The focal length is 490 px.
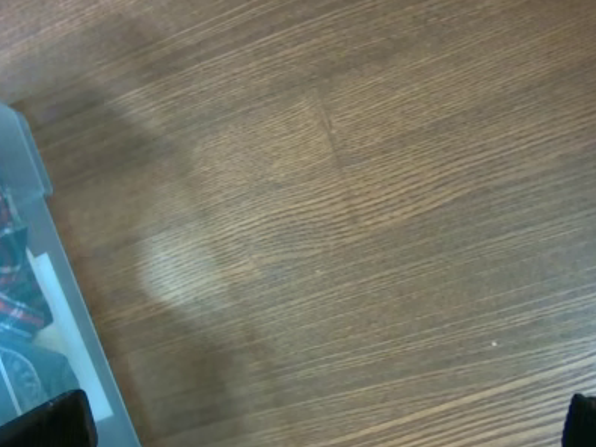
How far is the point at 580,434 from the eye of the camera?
0.085 m

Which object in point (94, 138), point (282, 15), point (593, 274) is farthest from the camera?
point (94, 138)

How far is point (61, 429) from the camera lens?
0.280 ft

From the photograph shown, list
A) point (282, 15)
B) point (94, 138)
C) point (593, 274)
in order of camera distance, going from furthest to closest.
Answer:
1. point (94, 138)
2. point (282, 15)
3. point (593, 274)

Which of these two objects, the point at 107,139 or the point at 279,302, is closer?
the point at 279,302

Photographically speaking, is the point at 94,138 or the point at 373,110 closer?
the point at 373,110

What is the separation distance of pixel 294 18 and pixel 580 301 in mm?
258

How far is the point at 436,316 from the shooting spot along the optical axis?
0.306m

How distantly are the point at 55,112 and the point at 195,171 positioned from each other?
0.375ft

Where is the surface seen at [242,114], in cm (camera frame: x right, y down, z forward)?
(-3.7, -7.3, 33.6)

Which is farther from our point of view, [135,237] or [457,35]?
[135,237]

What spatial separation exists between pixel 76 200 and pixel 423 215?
24.3 centimetres

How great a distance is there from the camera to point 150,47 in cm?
35.1

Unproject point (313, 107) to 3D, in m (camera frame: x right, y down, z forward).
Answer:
(0.011, -0.076, 0.326)

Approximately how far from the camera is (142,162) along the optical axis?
1.152 feet

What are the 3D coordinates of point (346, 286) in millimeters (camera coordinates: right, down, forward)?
(32, 41, 319)

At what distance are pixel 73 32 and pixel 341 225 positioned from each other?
0.236 metres

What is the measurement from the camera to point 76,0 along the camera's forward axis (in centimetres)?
36.4

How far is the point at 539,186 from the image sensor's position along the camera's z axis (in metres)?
0.294

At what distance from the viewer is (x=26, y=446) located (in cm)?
7.6

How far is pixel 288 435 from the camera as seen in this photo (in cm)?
32.5

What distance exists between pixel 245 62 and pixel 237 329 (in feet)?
0.591

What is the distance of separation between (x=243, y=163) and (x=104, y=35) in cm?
13.7
